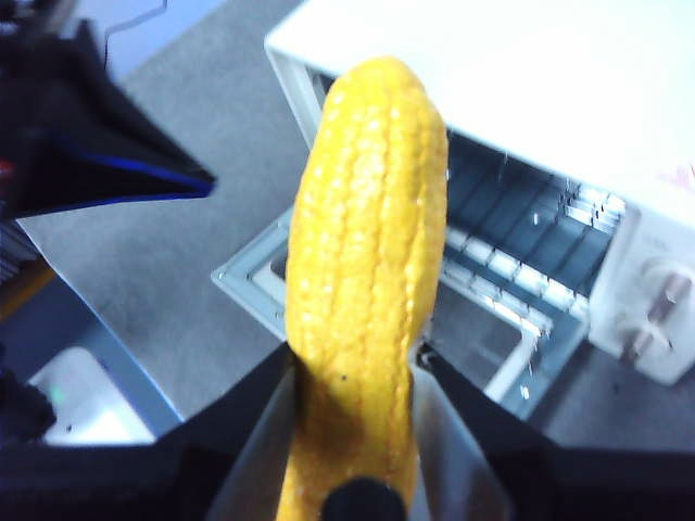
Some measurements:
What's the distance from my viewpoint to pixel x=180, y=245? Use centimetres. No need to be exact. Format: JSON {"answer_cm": 57}
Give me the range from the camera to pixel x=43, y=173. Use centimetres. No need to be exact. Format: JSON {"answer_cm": 20}
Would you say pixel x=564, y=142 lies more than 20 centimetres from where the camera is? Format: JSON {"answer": true}
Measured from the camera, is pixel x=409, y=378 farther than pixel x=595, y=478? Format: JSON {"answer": true}
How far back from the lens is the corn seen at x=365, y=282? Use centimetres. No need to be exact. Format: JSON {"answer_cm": 11}
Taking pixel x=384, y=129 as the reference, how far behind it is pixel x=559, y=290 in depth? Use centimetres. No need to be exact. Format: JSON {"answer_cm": 28}
